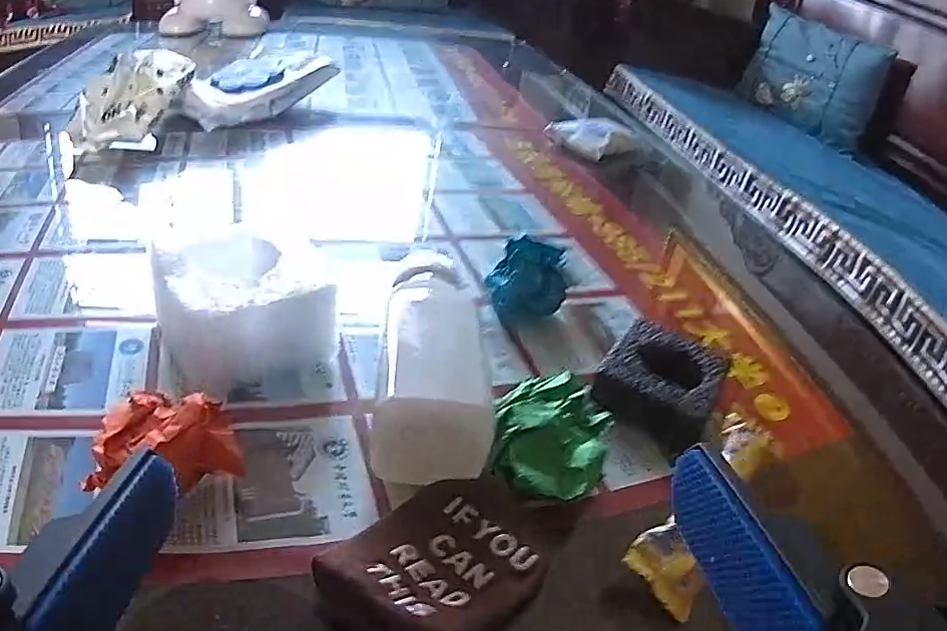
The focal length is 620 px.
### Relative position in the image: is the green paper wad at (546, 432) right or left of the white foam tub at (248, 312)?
right

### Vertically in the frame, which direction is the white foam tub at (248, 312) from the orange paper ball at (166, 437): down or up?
up

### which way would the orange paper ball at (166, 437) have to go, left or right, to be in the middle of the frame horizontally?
right

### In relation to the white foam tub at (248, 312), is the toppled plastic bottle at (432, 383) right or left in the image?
right

